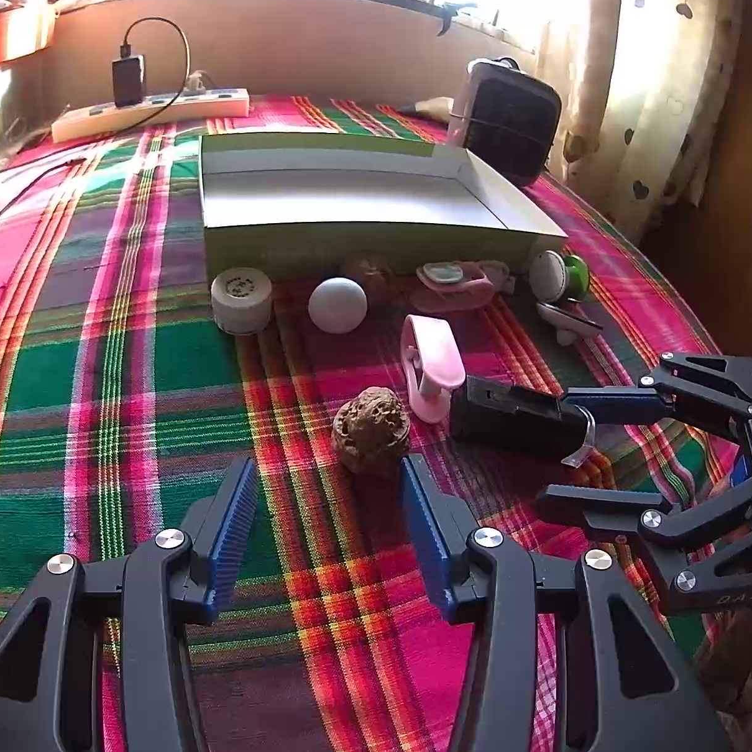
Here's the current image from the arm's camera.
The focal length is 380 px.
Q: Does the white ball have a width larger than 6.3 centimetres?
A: no
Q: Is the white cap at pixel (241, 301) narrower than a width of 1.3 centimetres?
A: no
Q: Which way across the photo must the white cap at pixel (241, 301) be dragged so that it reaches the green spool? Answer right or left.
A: right
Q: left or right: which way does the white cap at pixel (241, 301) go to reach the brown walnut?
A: right
